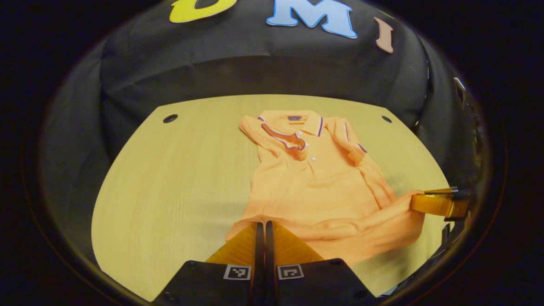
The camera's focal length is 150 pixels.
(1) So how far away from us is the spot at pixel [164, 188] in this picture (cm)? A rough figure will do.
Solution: about 24 centimetres
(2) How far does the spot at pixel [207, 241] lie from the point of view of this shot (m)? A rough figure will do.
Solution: about 0.17 metres
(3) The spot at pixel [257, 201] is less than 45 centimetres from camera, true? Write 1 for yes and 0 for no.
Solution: 1
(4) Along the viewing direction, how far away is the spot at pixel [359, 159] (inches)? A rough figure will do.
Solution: about 11 inches
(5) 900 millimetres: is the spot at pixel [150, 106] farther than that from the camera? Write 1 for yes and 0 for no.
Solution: 0
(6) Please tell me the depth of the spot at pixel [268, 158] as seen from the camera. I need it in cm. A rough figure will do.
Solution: about 30 centimetres
